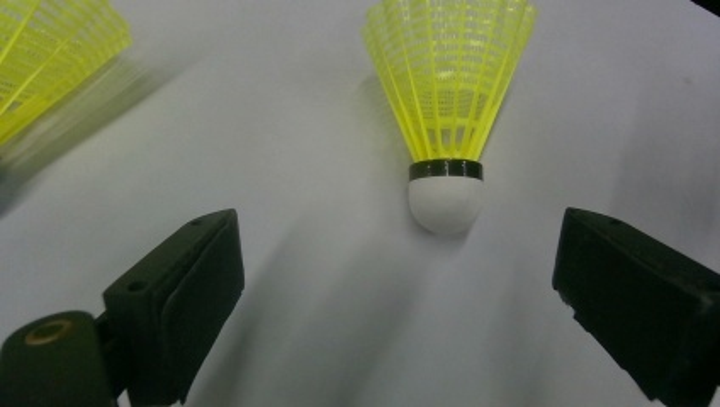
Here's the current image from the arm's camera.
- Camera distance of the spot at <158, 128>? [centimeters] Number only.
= 14.0
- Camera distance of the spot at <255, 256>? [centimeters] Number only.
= 12.6
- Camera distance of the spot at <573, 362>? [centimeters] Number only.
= 13.2
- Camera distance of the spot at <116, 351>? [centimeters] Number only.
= 6.0
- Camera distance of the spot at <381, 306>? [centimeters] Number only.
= 12.7
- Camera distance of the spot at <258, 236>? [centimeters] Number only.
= 12.9
